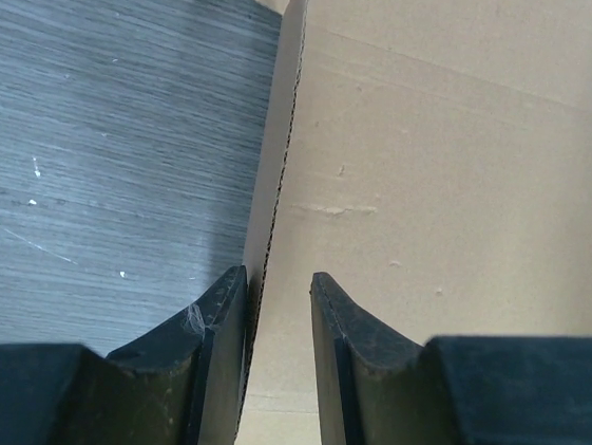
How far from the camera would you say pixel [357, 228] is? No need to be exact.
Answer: 24 cm
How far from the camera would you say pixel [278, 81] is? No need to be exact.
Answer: 19 cm
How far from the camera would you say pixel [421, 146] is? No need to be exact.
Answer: 23 cm
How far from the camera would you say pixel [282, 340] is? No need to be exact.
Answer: 25 cm
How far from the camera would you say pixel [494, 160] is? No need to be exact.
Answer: 25 cm
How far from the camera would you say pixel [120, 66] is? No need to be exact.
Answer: 19 cm
